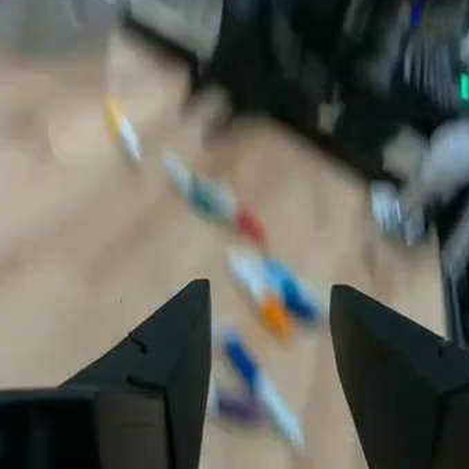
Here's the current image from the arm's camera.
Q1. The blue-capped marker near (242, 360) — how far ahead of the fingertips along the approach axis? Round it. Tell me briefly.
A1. The blue-capped marker near (242, 360) is 7 inches ahead.

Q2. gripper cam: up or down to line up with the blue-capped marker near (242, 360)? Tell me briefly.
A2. Down, toward the blue-capped marker near (242, 360).

